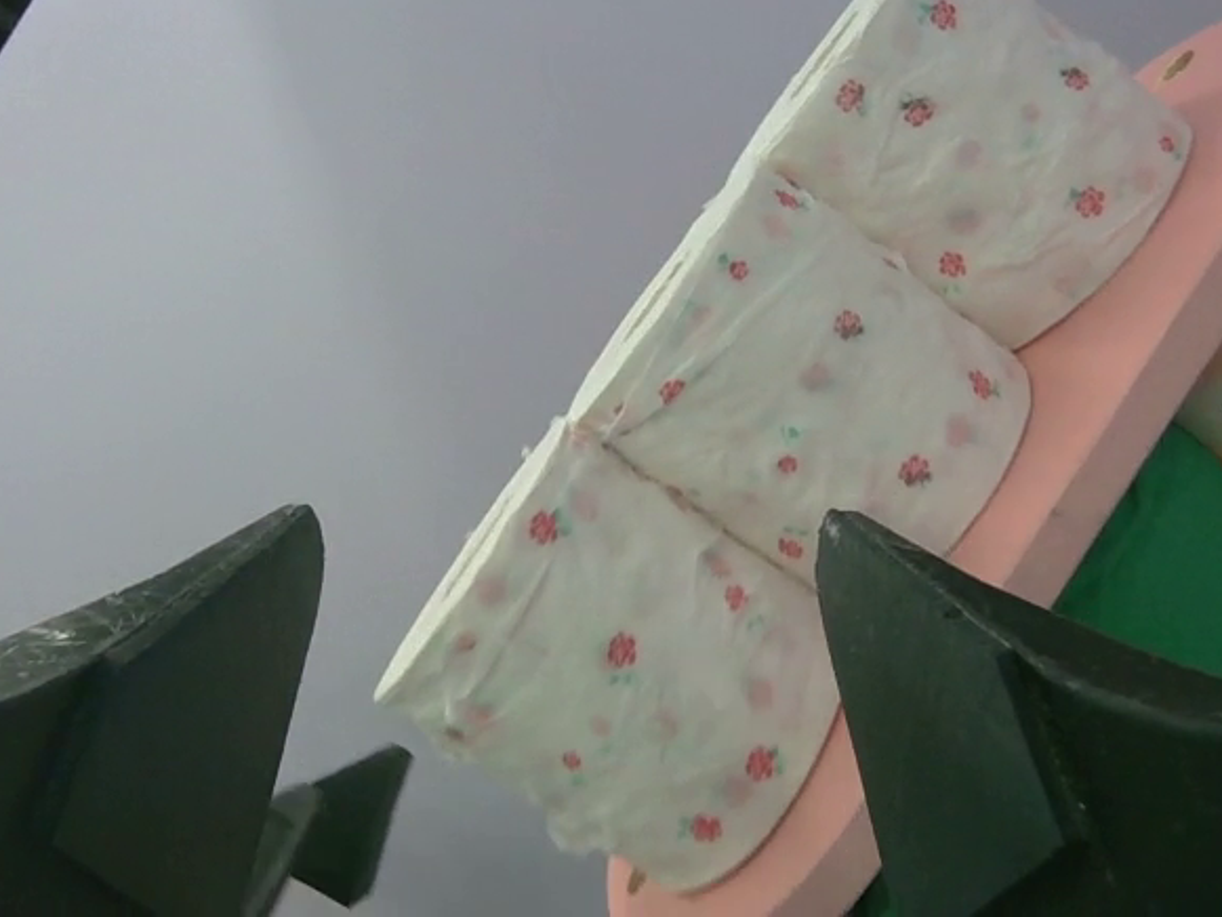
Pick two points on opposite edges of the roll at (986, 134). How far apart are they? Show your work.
True size ≈ 8.6 cm
Endpoints: (899, 251), (1065, 29)
Size in pixels = √((1065 - 899)² + (251 - 29)²) = 277 px
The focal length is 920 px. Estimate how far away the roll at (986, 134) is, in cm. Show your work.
Distance = focal length × true size / size in pixels = 920 × 8.6 / 277 = 28.6 cm
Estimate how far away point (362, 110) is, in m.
0.628
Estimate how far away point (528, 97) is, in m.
0.624
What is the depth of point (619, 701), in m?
0.257
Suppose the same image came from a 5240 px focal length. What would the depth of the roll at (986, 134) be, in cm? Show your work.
Distance = focal length × true size / size in pixels = 5240 × 8.6 / 277 = 162.7 cm
